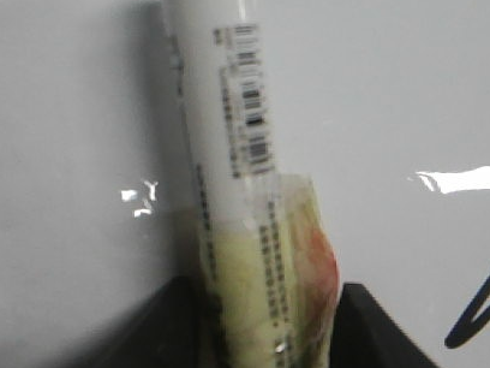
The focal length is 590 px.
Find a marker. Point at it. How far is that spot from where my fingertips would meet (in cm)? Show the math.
Where the fingertips would meet: pixel (264, 326), depth ≈ 11.6 cm
Marker: pixel (256, 298), depth ≈ 9.9 cm
Ahead = object depth − fingertip depth = 9.9 − 11.6 = -1.7 cm
Right of the fingertips ≈ -0.1 cm
Down from the fingertips ≈ -0.9 cm
Total distance = √(ahead² + right² + down²) = √((-1.7)² + (-0.1)² + (-0.9)²) = 1.9 cm
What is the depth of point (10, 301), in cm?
11.3
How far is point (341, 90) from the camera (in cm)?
13.2
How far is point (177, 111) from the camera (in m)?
0.119
